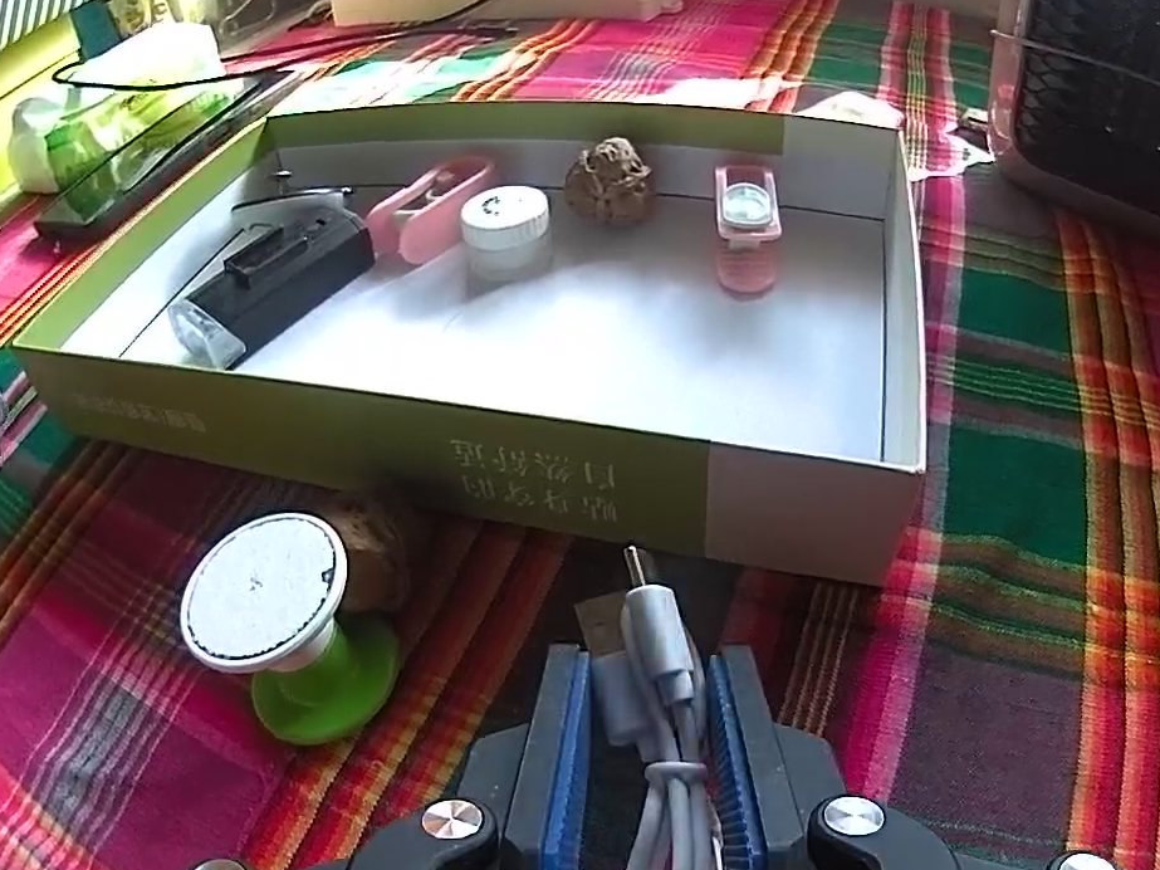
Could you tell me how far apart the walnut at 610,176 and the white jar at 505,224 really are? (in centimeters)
3.6 cm

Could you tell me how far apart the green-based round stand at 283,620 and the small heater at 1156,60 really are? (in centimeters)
29.2 cm

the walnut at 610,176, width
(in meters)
0.027 m

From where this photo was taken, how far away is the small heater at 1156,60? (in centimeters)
18.8 cm

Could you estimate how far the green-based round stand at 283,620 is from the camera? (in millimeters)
117 mm

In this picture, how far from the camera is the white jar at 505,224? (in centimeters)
21.4 cm

